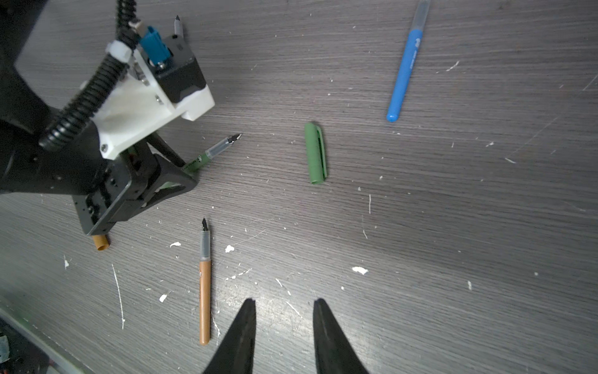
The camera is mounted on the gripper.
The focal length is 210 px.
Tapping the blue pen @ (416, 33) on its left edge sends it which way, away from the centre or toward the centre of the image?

away from the centre

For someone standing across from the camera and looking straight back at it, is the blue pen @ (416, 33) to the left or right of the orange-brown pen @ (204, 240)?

left

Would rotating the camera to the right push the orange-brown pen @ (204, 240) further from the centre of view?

yes

